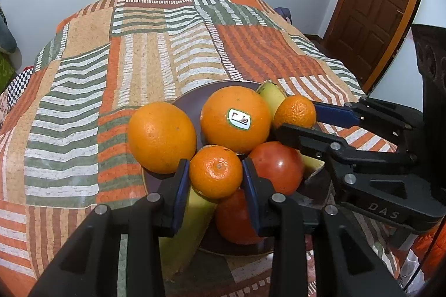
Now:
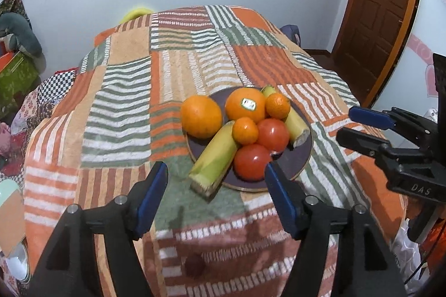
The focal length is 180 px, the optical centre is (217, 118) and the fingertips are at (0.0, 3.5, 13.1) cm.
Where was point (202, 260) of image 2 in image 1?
out of view
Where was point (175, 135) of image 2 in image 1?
[128, 163]
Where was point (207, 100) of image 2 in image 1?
[170, 111]
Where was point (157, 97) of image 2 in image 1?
[111, 100]
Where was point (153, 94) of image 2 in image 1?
[107, 96]
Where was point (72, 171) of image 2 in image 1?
[19, 209]
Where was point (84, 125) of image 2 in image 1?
[24, 147]
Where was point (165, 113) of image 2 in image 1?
[117, 126]
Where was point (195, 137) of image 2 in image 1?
[152, 171]
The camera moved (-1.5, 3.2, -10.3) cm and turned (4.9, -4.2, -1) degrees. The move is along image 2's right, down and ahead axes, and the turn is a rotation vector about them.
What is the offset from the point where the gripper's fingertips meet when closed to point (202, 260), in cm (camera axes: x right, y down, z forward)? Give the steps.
Same point in image 1: out of view, so can't triangulate
Estimated depth ~ 14.7 cm
Right of the camera ~ -1.6 cm
Down from the camera ~ 15.2 cm
From the fingertips = (right, down, depth) - fingertips = (-1.6, 15.2, 14.7) - (0.0, 3.5, 13.1) = (-1.6, 11.7, 1.6) cm
Would closing now pinch that exact spot? no
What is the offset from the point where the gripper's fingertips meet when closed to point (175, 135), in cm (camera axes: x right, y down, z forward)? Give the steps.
Same point in image 1: (128, 163)
Lens distortion: too large to triangulate
Estimated depth ~ 26.3 cm
Right of the camera = (x - centre x) * depth / focal length = (175 - 217) * 26.3 / 180 = -6.1 cm
Down from the camera = (y - centre y) * depth / focal length = (135 - 118) * 26.3 / 180 = 2.5 cm
From the fingertips = (right, down, depth) - fingertips = (-6.1, 2.5, 26.3) - (0.0, 3.5, 13.1) = (-6.1, -1.0, 13.2) cm
Would closing now pinch that exact spot? no
